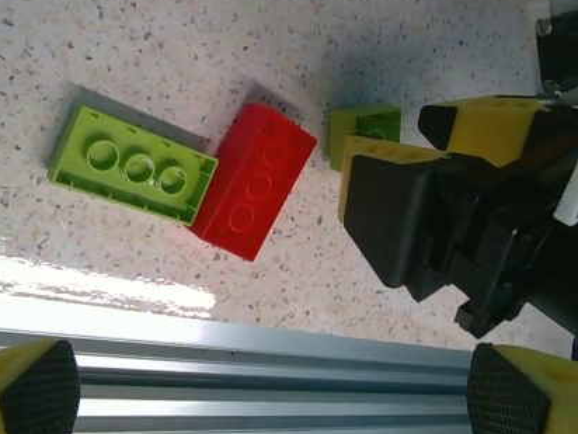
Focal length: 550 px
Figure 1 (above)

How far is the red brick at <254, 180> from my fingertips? Around 15.0 cm
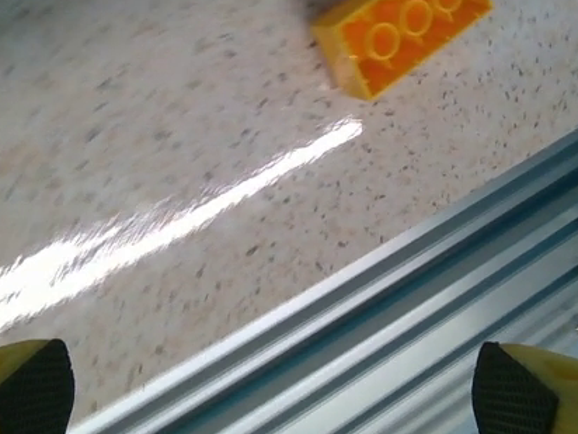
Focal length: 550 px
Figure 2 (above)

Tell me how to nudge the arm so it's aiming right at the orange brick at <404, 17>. Right: 4.6 cm, then up: 3.2 cm
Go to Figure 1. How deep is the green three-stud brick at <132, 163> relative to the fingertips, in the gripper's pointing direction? Around 13.0 cm
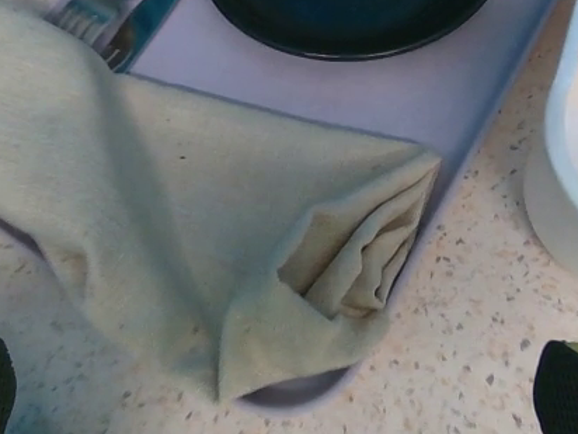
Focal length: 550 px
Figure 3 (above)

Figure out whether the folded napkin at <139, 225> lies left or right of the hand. Left
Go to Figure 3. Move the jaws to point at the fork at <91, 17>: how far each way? Left: 9.3 cm, then up: 1.6 cm
